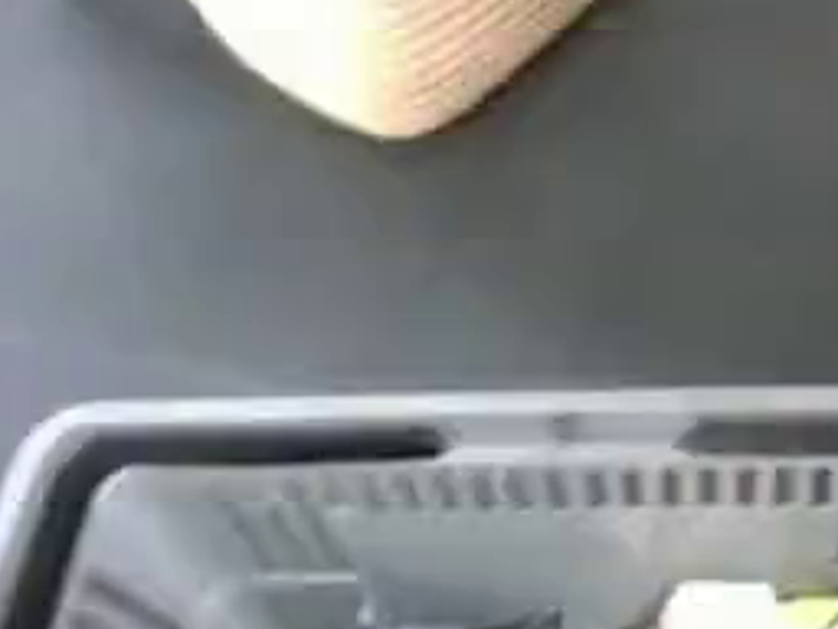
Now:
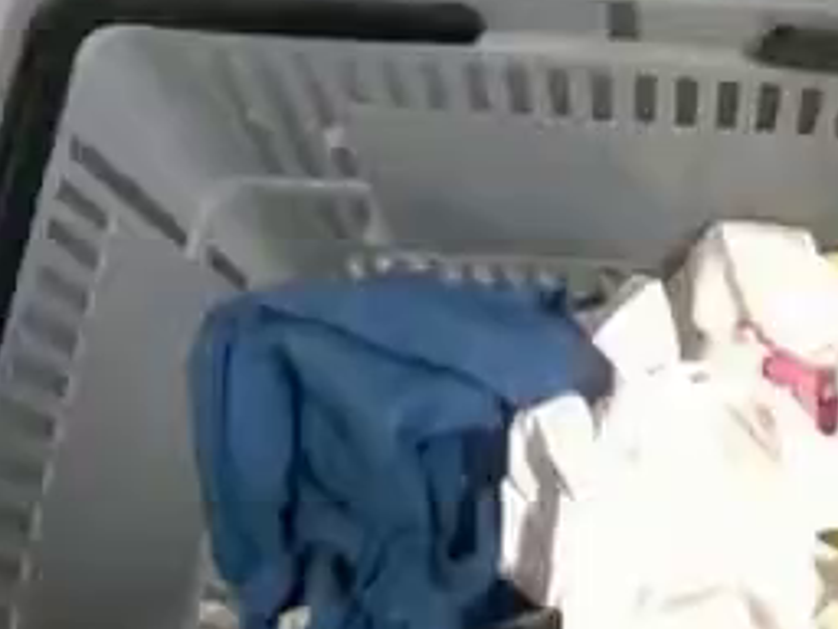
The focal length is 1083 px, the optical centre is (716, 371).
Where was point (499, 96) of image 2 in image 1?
[467, 496]
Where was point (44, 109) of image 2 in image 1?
[61, 547]
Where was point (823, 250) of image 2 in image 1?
[782, 598]
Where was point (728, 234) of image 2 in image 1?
[689, 593]
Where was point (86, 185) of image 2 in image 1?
[95, 610]
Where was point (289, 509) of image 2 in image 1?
out of view
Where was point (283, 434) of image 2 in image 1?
out of view
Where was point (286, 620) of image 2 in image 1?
out of view
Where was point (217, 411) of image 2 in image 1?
out of view
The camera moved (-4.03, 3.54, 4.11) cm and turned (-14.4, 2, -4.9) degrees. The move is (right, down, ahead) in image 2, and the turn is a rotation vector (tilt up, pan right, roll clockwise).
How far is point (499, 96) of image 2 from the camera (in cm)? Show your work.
Same point in image 1: (467, 496)
Lens distortion: small
With the camera's turn undone = (467, 496) rotated by (14.4, -2, 4.9) degrees = (427, 199)
Parallax in y = 199 − 96 = 103 px
Pixels from centre = 199 − 371 = -172 px
Depth = (focal length × move down − pixels from centre × move ahead) / parallax = (1083 × 3.54 − (-172) × 4.11) / 103 = (3833.82 − (-706.92)) / 103 = 4540.74 / 103 = 44.1 cm
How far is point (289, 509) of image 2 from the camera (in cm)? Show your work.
Same point in image 1: out of view, so can't triangulate
Depth ≈ 51.2 cm
